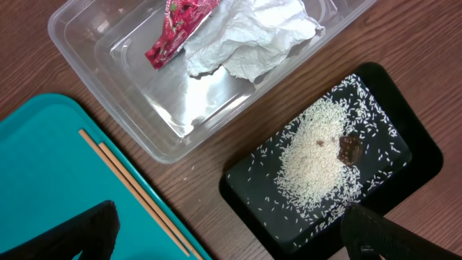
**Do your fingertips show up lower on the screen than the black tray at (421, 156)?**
Yes.

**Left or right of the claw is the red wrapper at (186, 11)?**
For the red wrapper at (186, 11), it's left.

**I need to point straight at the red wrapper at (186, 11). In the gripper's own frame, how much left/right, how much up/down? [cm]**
The gripper should go 5.3 centimetres to the left and 8.3 centimetres up.

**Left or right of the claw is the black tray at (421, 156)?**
For the black tray at (421, 156), it's right.

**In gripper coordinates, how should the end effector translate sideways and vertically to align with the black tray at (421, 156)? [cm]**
In the gripper frame, pointing the fingers straight at the black tray at (421, 156) calls for a shift of 28.5 centimetres to the right and 10.9 centimetres down.

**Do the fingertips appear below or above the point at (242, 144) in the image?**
The fingertips appear below the point at (242, 144) in the image.

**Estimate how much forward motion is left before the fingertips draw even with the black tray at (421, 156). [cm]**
22.7 centimetres from the fingertips.

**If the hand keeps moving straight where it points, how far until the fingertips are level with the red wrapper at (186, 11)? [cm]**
About 24.6 centimetres, forward only.

